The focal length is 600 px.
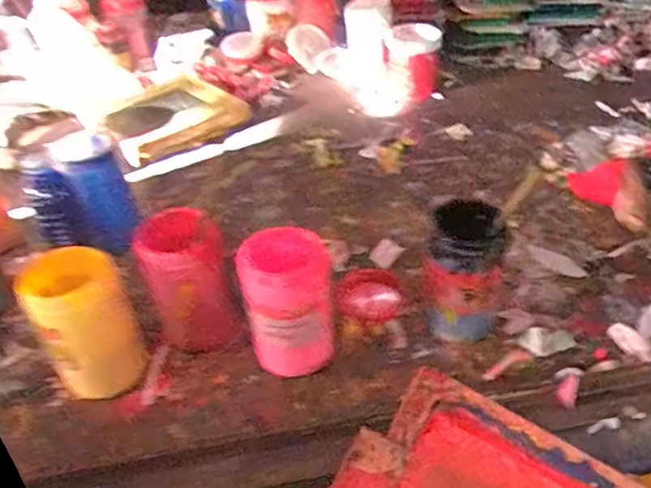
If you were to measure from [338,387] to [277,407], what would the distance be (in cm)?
7.5

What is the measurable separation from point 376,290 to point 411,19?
709mm

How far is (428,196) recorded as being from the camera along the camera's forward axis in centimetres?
102.1

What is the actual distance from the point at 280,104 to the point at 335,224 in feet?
1.383

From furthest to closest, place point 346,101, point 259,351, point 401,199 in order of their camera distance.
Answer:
point 346,101, point 401,199, point 259,351

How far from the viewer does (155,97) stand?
1241 millimetres

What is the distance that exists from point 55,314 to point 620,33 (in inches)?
52.45

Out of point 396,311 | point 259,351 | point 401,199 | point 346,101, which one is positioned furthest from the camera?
point 346,101

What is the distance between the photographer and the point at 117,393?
2.410 ft

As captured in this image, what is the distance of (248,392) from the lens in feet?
2.377

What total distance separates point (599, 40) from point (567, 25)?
8.4cm

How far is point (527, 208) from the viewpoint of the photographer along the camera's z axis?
96.1cm

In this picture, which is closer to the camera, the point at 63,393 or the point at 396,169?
the point at 63,393

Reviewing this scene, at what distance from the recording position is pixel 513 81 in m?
1.347

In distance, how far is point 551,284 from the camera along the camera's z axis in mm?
837

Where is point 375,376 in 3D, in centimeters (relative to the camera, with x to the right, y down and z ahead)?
(6.1, 16.2, 72.8)

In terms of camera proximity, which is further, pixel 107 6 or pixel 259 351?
pixel 107 6

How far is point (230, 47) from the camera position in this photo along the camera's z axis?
57.39 inches

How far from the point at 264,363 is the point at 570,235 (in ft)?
1.702

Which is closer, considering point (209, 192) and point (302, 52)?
point (209, 192)

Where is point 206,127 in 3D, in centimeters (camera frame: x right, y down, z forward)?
(-23.1, -22.7, 118.4)

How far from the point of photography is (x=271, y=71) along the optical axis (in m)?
1.443

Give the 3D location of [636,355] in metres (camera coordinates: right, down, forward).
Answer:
(0.387, 0.138, 0.718)
